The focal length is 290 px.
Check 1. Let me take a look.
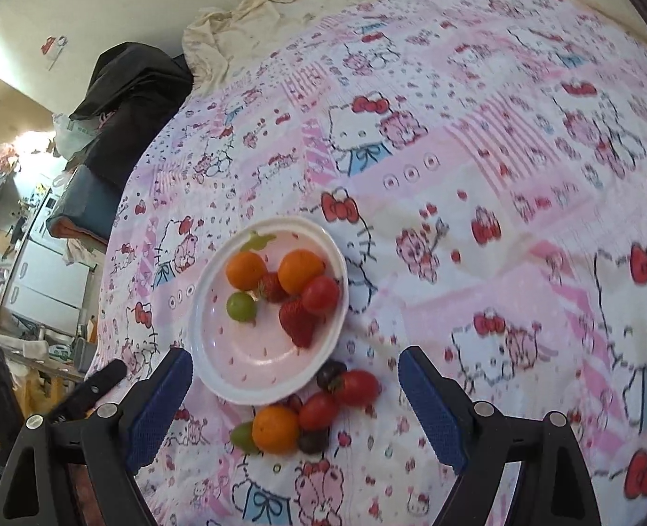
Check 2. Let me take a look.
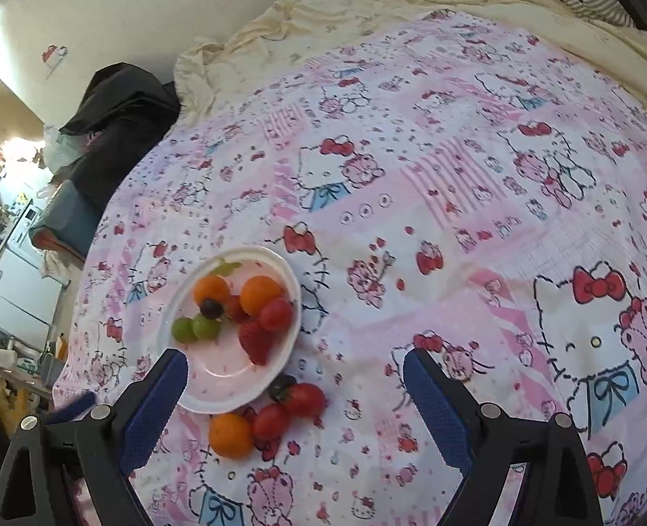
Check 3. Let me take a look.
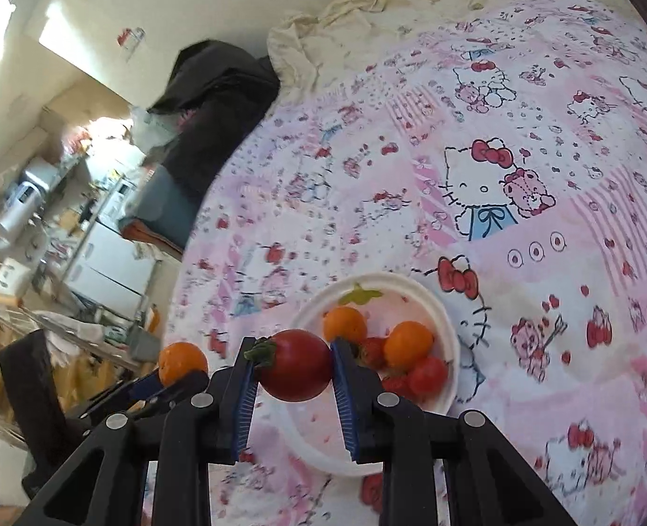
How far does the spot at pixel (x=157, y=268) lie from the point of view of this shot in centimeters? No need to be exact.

247

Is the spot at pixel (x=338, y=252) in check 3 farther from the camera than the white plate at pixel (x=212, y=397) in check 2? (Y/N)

Y

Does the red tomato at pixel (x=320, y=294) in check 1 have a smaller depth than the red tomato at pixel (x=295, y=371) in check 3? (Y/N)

N

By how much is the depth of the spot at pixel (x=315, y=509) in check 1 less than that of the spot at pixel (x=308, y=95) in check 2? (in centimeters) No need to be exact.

33

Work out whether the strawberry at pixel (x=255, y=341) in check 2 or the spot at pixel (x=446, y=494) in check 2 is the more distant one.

strawberry at pixel (x=255, y=341) in check 2

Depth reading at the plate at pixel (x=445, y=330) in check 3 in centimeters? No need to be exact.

22

